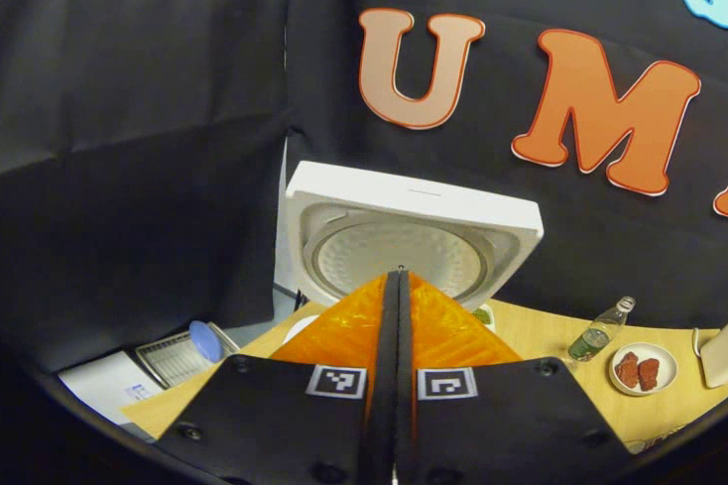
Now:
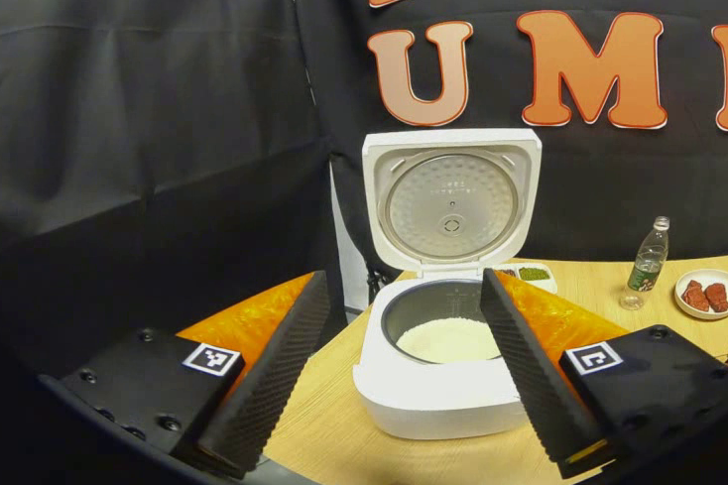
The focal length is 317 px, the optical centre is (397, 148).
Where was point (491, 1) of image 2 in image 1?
[516, 5]
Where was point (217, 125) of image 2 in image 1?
[162, 82]
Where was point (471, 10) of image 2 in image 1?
[490, 9]
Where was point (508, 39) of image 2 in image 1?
[523, 53]
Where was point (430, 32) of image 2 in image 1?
[435, 21]
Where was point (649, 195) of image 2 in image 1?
[619, 259]
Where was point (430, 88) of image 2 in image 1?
[417, 85]
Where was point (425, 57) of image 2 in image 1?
[421, 48]
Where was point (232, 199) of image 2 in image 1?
[162, 170]
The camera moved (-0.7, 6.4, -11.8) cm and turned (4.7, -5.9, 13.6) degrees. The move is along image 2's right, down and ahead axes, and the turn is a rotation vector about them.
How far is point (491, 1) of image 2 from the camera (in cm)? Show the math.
Match in image 1: (516, 5)
Lens distortion: too large to triangulate
Estimated depth ~ 70.4 cm
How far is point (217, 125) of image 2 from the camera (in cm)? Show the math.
Match in image 1: (162, 82)
Lens distortion: too large to triangulate
Estimated depth ~ 66.9 cm
